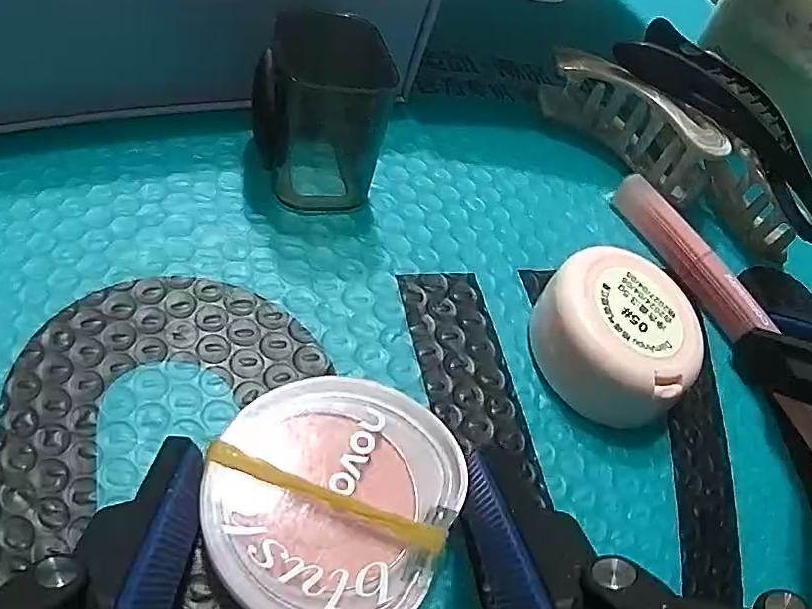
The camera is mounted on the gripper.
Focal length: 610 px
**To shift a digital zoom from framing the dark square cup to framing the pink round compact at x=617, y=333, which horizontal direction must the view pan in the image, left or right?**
right

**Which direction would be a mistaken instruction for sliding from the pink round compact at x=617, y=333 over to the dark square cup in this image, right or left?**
right

